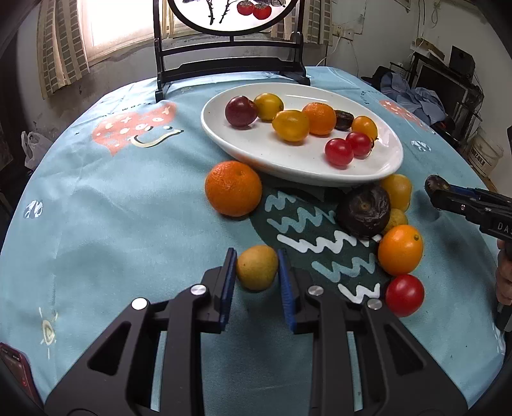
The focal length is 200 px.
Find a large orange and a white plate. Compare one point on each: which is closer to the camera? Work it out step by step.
Large orange: at (232, 185), depth ≈ 13.7 cm
White plate: at (256, 146), depth ≈ 20.6 cm
Depths: 13.7 < 20.6
Closer: large orange
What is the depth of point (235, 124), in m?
0.22
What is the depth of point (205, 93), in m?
0.33
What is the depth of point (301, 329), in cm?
6.4
